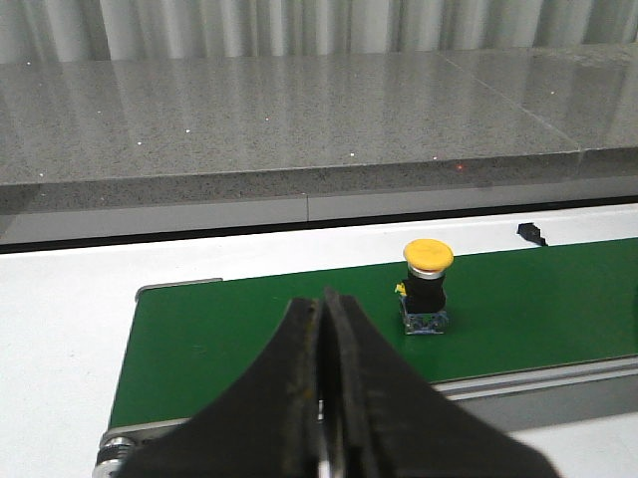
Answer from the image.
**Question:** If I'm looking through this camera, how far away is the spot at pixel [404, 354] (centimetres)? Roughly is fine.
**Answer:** The camera is 39cm from the spot at pixel [404, 354].

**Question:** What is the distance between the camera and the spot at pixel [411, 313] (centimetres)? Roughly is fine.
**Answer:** I'd estimate 40cm.

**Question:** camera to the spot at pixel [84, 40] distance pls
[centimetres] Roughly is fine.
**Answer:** The camera is 110cm from the spot at pixel [84, 40].

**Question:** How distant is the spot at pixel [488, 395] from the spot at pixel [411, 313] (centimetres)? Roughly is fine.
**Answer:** Roughly 8cm.

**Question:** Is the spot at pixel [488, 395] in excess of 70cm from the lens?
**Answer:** no

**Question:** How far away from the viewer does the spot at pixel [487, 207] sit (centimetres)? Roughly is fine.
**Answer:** Maybe 71cm.

